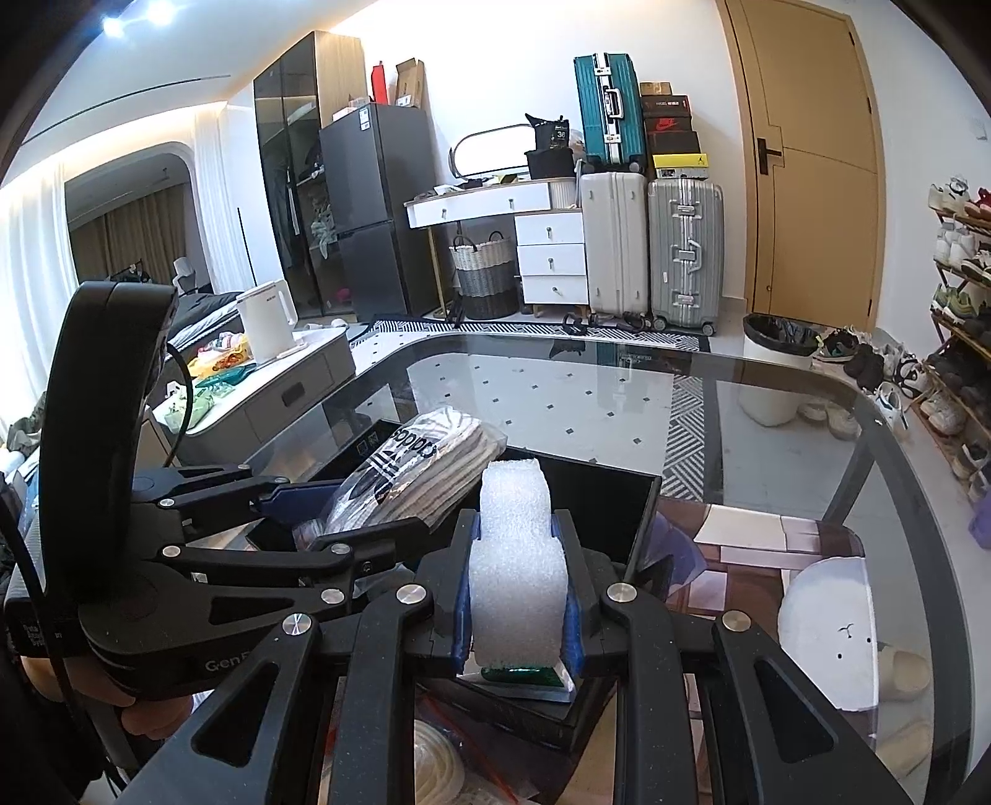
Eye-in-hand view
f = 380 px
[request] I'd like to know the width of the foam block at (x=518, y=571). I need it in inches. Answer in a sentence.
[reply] The real width of the foam block at (x=518, y=571) is roughly 0.9 inches.
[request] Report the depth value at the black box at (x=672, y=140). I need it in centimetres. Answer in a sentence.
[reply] In this image, the depth of the black box at (x=672, y=140) is roughly 125.4 centimetres.
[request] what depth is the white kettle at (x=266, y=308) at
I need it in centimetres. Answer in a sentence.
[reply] Looking through the camera, the white kettle at (x=266, y=308) is about 88.8 centimetres away.
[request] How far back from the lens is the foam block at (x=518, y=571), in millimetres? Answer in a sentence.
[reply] The foam block at (x=518, y=571) lies at roughly 86 millimetres from the camera.
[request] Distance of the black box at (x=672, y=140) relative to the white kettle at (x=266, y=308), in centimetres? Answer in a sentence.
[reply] The actual distance between the white kettle at (x=266, y=308) and the black box at (x=672, y=140) is close to 177.6 centimetres.
